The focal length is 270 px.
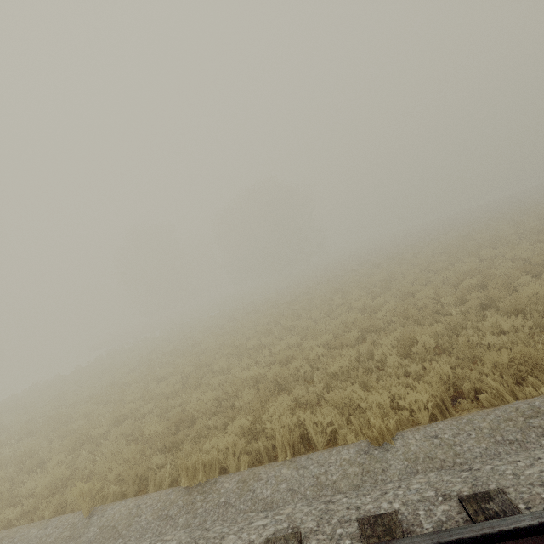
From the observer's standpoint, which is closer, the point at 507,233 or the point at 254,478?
the point at 254,478

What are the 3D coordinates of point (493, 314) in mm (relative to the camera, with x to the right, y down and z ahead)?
(6083, 1179, 7473)

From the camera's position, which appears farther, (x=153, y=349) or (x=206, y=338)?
(x=153, y=349)

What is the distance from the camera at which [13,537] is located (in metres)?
5.06

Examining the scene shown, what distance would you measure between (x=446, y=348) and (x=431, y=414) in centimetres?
268

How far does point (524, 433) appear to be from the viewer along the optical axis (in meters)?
3.50

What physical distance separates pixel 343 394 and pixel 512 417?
299cm

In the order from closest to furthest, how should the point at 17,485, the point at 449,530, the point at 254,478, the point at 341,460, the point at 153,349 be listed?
the point at 449,530, the point at 341,460, the point at 254,478, the point at 17,485, the point at 153,349

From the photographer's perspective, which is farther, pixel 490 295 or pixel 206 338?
pixel 206 338

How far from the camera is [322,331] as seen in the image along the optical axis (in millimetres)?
11359

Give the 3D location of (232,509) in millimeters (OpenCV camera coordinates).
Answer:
(-571, 3431, 3928)

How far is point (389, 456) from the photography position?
12.7 ft

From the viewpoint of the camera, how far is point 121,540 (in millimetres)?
4090

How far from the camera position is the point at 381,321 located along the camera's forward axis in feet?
31.8

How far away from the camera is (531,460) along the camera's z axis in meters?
3.04

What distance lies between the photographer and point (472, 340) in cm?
620

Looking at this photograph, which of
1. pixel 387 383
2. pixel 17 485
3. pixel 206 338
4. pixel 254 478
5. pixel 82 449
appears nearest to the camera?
pixel 254 478

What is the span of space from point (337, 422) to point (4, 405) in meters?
25.9
